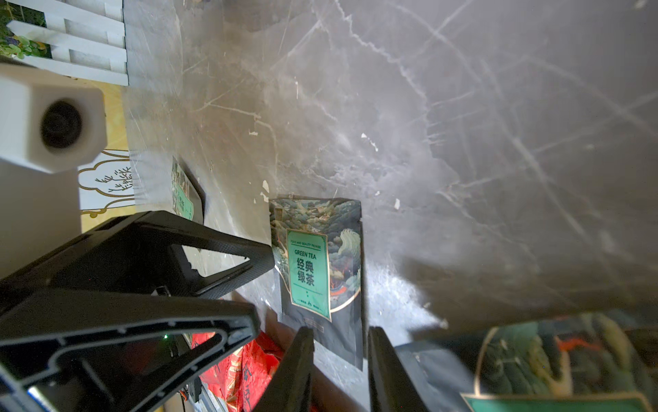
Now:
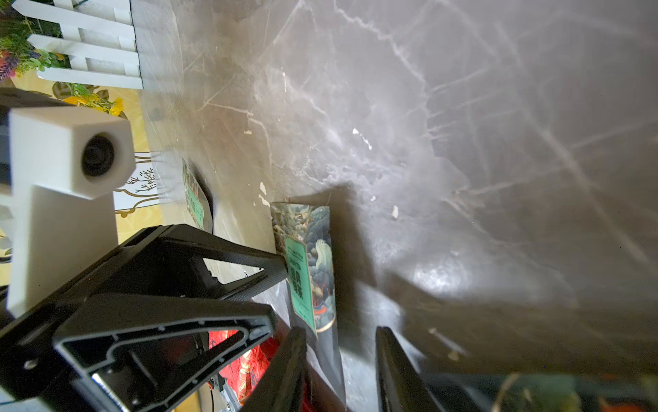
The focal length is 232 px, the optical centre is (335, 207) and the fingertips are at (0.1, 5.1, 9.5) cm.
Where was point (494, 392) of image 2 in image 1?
[477, 347]
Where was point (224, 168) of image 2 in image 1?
[222, 167]
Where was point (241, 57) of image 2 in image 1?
[252, 65]
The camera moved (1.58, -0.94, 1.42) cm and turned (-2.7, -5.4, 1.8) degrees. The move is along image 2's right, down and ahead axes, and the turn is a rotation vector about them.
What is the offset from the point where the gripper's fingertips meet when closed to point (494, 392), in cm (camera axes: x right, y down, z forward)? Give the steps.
Match in image 1: (477, 347)
Lens distortion: small
Without the rotation = (477, 347) rotated by (2.7, 5.4, -1.8) degrees = (509, 336)
Shift in y = 336 - 392 = -56 px
Pixels from centre = 336 - 207 = 129 px
Depth = (focal length * move down - pixels from centre * move ahead) / shift = (232 * (-0.94) - 129 * 1.42) / (-56) = (-218.08 - 183.18) / (-56) = -401.26 / (-56) = 7.2 cm
Right of the camera ~ 4.9 cm
Down from the camera ~ 5.4 cm
Offset = (right, down, depth) - fingertips = (4.9, 5.4, 7.2) - (0.1, 5.1, 9.5) = (4.8, 0.3, -2.3) cm
If I closed now, would that point be between the fingertips? maybe
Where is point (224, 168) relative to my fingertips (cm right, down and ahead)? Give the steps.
Match in image 1: (222, 167)
Lens distortion: small
Without the rotation = (222, 167) rotated by (2.7, 5.4, -1.8) degrees = (246, 161)
Shift in x = 246 - 224 = 22 px
Pixels from centre = 246 - 335 = -89 px
Depth = (focal length * move right - pixels from centre * move ahead) / shift = (232 * 1.58 - (-89) * 1.42) / 22 = (366.56 - (-126.38)) / 22 = 492.94 / 22 = 22.4 cm
Right of the camera ~ -10.8 cm
Down from the camera ~ -3.5 cm
Offset = (right, down, depth) - fingertips = (-10.8, -3.5, 22.4) - (0.1, 5.1, 9.5) = (-10.9, -8.6, 12.9) cm
If I closed now, would that point be between the fingertips? no
